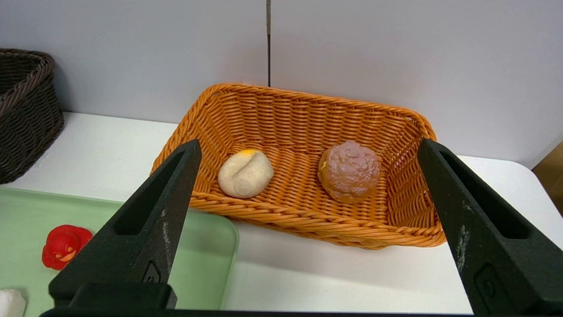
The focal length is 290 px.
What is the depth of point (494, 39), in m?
0.32
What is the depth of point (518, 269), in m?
0.07
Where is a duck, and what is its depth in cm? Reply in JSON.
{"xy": [63, 246], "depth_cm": 28.1}
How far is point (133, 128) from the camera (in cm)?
46.3
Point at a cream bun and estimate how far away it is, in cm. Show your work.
Location: (245, 172)
Edge pixels: (223, 191), (266, 157)
Size in the image = √((266 − 223)² + (191 − 157)²) = 55 px
Real size ≈ 6.5 cm
Distance = focal length × real size ÷ size in the image = 290 × 6.5 ÷ 55 = 34.3 cm
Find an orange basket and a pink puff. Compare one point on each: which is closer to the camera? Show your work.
Orange basket: pixel (308, 224), depth ≈ 25.7 cm
Pink puff: pixel (350, 171), depth ≈ 32.5 cm
Compare the depths: 25.7 < 32.5
Closer: orange basket
